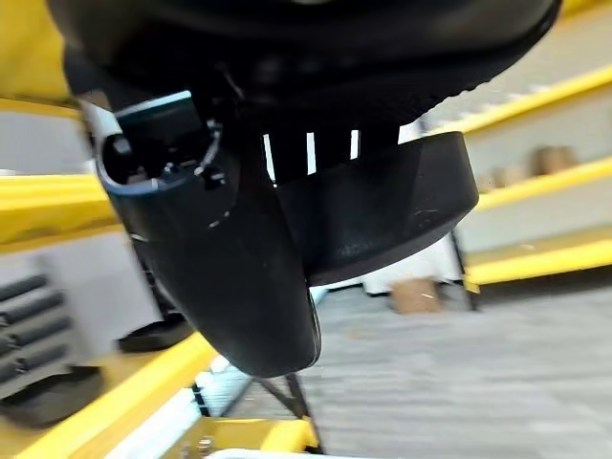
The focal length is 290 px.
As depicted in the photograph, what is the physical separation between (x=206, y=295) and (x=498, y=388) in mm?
1318

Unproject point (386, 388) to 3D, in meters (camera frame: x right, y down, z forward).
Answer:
(0.340, 0.607, 1.172)

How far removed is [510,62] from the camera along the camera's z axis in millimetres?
55

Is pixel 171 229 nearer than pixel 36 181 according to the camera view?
Yes

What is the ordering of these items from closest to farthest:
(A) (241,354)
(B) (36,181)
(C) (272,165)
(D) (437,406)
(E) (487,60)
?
(E) (487,60)
(A) (241,354)
(C) (272,165)
(B) (36,181)
(D) (437,406)

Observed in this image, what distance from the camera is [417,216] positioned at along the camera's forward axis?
0.274 ft

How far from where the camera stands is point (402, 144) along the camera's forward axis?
0.277 feet

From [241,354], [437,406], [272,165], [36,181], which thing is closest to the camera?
[241,354]

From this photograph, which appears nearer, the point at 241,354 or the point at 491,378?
the point at 241,354

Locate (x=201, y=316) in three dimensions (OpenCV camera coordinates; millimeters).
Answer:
(-25, 19, 72)

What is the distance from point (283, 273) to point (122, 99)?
0.047m

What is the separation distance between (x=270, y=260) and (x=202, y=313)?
2.2cm

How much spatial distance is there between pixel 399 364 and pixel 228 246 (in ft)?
4.588

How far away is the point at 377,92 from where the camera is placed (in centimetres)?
5.6

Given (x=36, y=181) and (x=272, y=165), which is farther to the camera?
(x=36, y=181)

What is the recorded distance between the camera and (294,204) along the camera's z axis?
8.3 cm

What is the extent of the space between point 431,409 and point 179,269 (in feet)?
4.078

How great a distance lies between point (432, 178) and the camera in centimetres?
8.6

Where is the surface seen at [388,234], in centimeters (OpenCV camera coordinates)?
(2.4, -0.1, 8.2)

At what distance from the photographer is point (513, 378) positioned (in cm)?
105.2

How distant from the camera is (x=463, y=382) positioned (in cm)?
110.0

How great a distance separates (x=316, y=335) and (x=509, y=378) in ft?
4.322

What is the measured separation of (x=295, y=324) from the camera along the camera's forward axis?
0.259 feet
